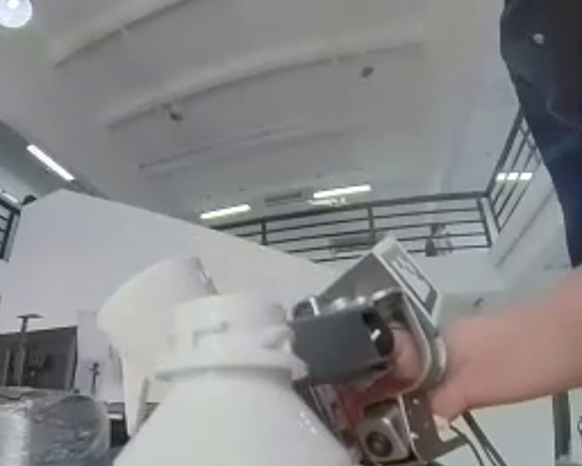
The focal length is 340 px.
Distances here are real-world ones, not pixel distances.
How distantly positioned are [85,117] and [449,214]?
7049mm

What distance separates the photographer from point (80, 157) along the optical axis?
639.1 centimetres

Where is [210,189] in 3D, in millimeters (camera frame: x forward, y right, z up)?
(8829, -2016, 1149)

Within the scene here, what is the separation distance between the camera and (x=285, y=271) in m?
3.224

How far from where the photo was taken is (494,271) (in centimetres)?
467.1

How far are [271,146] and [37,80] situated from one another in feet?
15.892

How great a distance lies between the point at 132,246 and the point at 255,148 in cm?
466.6

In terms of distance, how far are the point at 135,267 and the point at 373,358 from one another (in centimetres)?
383.8

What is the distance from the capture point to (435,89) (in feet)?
21.406

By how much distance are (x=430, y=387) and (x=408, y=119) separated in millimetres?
7691

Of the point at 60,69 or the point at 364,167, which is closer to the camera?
the point at 60,69

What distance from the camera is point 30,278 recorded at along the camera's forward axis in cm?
390.2

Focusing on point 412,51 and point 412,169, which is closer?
point 412,51

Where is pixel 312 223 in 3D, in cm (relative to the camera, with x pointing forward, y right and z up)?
(588.7, 35.8, 15.6)

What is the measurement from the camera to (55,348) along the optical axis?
2761 millimetres

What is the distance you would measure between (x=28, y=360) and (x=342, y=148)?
7134mm

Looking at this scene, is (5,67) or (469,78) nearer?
(5,67)

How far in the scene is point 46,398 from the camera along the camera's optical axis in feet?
3.598

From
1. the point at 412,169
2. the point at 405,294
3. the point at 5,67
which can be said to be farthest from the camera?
the point at 412,169

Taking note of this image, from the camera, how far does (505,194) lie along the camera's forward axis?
207.02 inches

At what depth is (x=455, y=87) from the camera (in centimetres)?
640.9

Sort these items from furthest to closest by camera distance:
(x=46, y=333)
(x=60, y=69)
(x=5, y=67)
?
(x=60, y=69) > (x=5, y=67) > (x=46, y=333)

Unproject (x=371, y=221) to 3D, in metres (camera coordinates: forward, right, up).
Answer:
(5.573, 1.262, 0.199)
